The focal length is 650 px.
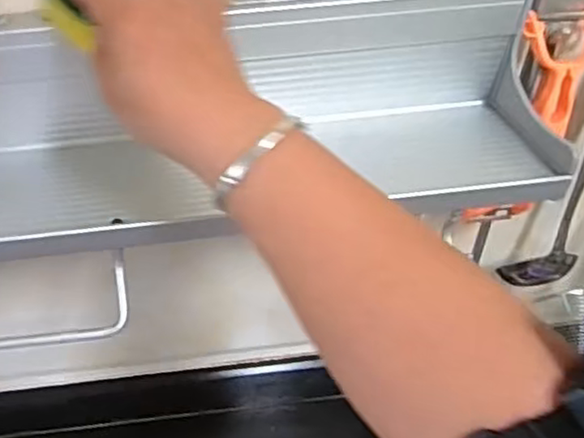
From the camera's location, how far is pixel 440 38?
479 mm

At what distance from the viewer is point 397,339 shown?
0.894ft

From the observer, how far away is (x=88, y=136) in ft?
1.412

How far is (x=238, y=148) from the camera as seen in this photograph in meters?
0.307

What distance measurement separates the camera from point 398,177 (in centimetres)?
45.5

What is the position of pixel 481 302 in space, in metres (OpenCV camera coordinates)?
(0.069, 0.032, 0.269)

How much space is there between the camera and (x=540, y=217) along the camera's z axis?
2.164 ft

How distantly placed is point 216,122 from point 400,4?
20.3 cm

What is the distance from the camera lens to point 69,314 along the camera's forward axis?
1.964 ft

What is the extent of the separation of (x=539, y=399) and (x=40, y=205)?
302 millimetres

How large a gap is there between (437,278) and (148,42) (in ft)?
0.546

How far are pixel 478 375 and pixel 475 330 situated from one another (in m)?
0.017

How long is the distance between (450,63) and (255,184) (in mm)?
254

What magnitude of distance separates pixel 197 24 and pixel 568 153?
25.6 cm

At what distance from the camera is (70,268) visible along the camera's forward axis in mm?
589

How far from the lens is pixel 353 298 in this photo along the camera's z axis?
0.928 ft

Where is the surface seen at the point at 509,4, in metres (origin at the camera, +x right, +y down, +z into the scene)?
(0.136, -0.141, 0.470)

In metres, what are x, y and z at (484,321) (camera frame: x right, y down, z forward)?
(0.069, 0.039, 0.266)
